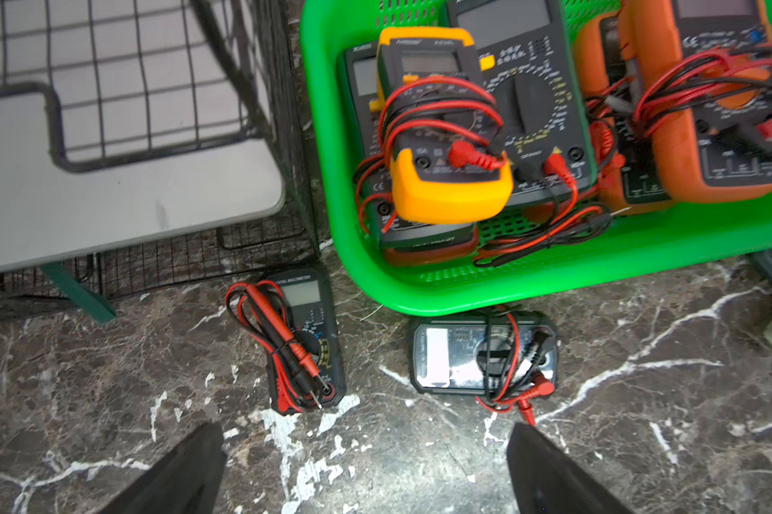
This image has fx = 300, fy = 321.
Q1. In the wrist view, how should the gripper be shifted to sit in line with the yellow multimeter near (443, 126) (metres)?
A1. Right 0.044 m and up 0.078 m

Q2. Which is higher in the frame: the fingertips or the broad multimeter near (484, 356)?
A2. The broad multimeter near (484, 356)

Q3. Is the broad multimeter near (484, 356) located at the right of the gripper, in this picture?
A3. Yep

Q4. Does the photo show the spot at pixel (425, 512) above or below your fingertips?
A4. Below

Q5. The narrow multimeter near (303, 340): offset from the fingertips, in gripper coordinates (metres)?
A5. Left 0.053 m, down 0.084 m and forward 0.148 m

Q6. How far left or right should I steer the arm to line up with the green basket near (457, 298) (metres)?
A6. Right 0.061 m

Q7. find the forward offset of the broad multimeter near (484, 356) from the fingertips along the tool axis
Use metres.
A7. 0.129 m

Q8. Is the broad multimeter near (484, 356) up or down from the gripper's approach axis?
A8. Down

